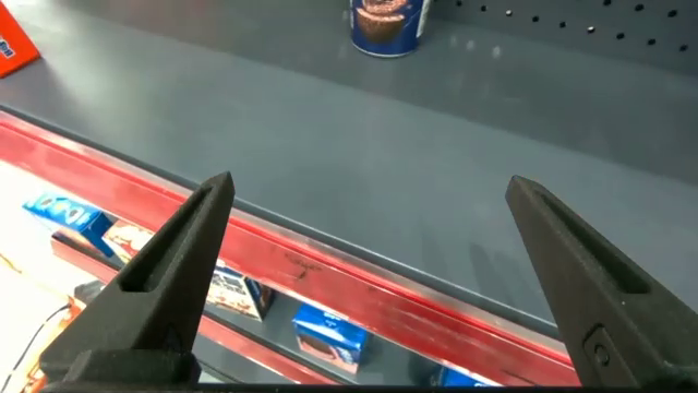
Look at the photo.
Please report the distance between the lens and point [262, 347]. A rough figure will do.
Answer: 21 in
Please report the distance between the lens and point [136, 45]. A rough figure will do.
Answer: 13 in
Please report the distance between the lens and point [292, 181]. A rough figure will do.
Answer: 9 in
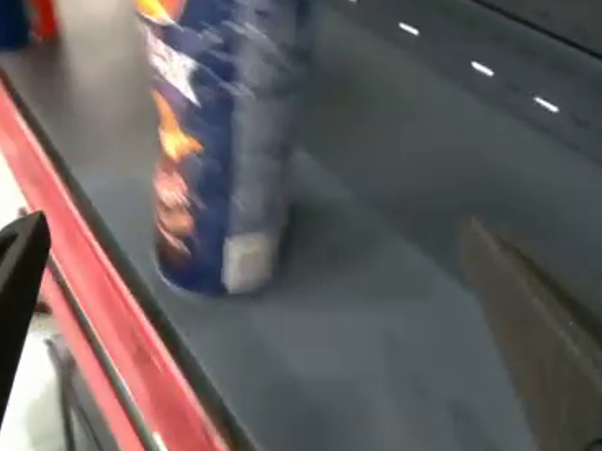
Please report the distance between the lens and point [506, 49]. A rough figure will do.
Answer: 16 in
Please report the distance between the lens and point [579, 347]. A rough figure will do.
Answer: 4 in
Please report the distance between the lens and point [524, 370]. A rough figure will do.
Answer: 4 in
